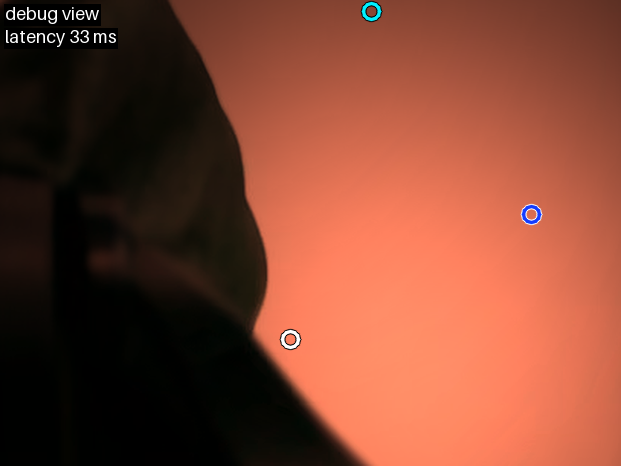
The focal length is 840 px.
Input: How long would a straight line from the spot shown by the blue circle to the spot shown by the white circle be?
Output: ~9.9 centimetres
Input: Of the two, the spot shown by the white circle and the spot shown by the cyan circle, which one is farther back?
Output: the spot shown by the cyan circle
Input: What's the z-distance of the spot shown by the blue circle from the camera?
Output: ~31.8 centimetres
